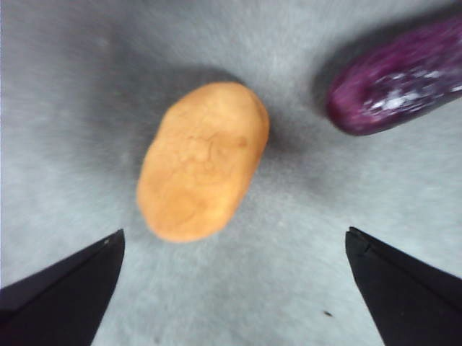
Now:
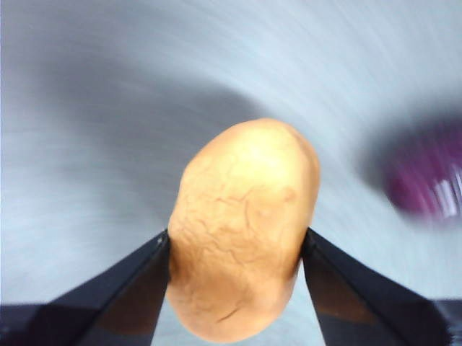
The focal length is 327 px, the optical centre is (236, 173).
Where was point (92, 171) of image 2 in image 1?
[70, 125]
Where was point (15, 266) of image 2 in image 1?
[21, 218]
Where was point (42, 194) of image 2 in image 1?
[33, 151]
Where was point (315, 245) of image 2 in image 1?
on the gripper
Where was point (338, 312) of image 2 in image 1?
on the gripper
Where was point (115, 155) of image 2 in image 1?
[88, 107]
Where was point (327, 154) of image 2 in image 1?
[276, 81]
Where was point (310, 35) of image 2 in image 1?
out of view
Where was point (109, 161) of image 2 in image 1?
[83, 113]
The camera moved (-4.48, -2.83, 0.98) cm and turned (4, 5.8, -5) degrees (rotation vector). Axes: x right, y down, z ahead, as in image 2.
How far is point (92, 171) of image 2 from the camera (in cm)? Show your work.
In image 1: (70, 125)
Lens distortion: small
With the camera's turn undone = (70, 125) rotated by (-4, -5.8, 5) degrees = (32, 130)
Shift in x = 32 − 92 = -60 px
Pixels from centre = 32 − 236 = -204 px
Depth = (focal length × move right − pixels from centre × move ahead) ÷ shift = (327 × (-4.48) − (-204) × 0.98) ÷ (-60) = (-1464.96 − (-199.92)) ÷ (-60) = -1265.04 ÷ (-60) = 21.1 cm
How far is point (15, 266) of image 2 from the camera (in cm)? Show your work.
In image 1: (21, 218)
Lens distortion: small
With the camera's turn undone = (21, 218) rotated by (-4, -5.8, 5) degrees = (-37, 224)
Shift in x = -37 − 15 = -52 px
Pixels from centre = -37 − 236 = -273 px
Depth = (focal length × move right − pixels from centre × move ahead) ÷ shift = (327 × (-4.48) − (-273) × 0.98) ÷ (-52) = (-1464.96 − (-267.54)) ÷ (-52) = -1197.42 ÷ (-52) = 23.0 cm
